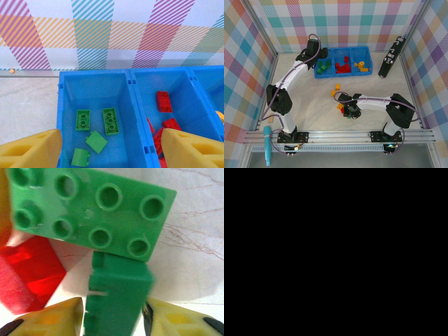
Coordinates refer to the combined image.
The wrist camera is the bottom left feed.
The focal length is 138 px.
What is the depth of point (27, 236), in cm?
7.5
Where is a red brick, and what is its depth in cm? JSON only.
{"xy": [28, 273], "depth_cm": 6.7}
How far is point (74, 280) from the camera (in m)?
0.095
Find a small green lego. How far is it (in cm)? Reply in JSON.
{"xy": [117, 294], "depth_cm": 5.6}
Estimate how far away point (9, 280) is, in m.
0.063
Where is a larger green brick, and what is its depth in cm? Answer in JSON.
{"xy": [94, 210], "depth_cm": 5.3}
